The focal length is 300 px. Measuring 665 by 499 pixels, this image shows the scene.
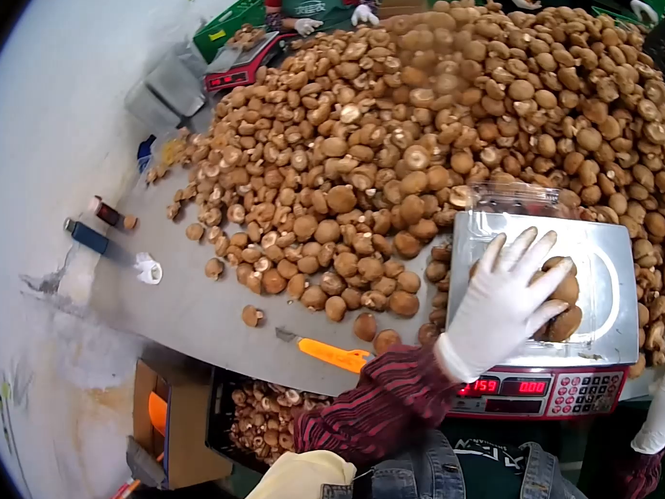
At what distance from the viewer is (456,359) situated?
242mm

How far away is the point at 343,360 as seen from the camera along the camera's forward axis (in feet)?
1.525

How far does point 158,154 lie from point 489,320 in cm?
119.7

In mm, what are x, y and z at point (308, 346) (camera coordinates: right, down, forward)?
(-46, 166, 493)

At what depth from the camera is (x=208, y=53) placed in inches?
52.84

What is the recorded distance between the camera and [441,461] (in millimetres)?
226

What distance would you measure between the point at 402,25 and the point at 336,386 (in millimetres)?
730

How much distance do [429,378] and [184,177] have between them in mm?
979

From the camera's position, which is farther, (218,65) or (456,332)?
(218,65)

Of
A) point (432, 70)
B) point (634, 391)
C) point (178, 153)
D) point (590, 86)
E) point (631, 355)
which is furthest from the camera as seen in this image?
point (178, 153)

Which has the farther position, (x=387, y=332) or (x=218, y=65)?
(x=218, y=65)

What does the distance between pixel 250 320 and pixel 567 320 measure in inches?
20.99

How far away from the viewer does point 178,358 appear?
1.375 m

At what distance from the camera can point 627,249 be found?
0.274 m

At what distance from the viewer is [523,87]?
37.8 cm

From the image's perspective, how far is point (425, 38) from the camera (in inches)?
17.58

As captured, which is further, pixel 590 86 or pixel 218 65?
pixel 218 65

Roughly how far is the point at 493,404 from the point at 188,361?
1499 millimetres

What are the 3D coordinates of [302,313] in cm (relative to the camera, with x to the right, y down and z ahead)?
(-5.9, 11.8, 54.9)

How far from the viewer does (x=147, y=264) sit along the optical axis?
0.779 metres

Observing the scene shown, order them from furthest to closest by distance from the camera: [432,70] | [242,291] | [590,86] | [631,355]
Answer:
[242,291] > [432,70] > [590,86] > [631,355]

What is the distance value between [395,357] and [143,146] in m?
1.362

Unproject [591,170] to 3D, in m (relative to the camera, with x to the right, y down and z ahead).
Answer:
(0.419, -0.140, 0.338)
